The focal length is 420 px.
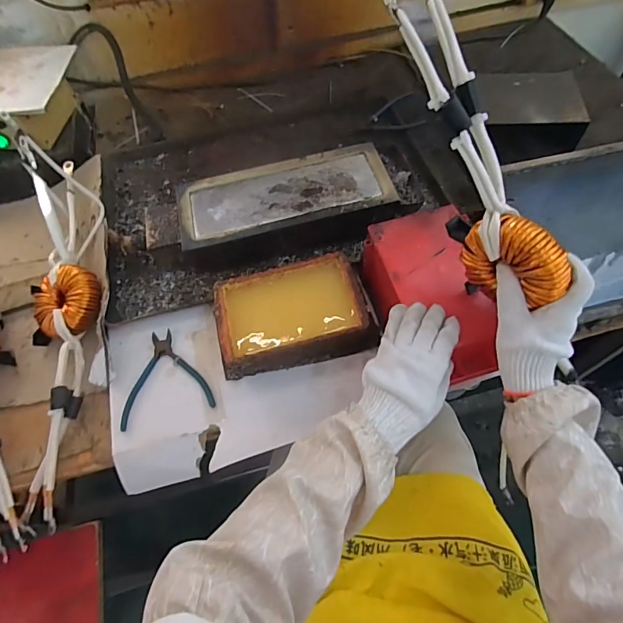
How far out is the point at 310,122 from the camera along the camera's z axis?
0.867m

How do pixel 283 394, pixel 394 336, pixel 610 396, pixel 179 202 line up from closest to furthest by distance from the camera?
pixel 394 336
pixel 283 394
pixel 179 202
pixel 610 396

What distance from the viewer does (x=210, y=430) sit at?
1.909 feet

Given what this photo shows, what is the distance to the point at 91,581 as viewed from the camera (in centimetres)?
59.4

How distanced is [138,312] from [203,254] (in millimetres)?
137

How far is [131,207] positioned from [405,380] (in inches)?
24.38

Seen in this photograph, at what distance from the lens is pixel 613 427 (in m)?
1.290

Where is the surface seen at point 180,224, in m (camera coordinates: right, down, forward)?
(-0.204, -0.137, 0.646)

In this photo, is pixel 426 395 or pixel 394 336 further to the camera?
pixel 394 336

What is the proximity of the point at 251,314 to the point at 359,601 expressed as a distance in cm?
36.9

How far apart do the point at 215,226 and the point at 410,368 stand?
1.247 feet

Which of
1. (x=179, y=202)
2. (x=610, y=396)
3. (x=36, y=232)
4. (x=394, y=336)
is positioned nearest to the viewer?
(x=394, y=336)

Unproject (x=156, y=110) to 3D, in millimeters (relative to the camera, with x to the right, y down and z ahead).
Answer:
(-352, -458, 926)

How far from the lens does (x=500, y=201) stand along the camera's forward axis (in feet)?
1.330

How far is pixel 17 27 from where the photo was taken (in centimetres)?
81.9

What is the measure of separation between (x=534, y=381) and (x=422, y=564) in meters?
0.249

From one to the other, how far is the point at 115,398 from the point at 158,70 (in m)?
0.787

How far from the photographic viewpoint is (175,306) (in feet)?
2.173

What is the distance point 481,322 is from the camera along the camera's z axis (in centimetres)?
50.5

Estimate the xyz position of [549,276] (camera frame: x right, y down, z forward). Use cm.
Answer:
(22.7, -3.4, 39.3)

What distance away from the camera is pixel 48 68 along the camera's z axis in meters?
0.781

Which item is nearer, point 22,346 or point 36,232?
point 22,346

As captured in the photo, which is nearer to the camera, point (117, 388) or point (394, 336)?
point (394, 336)
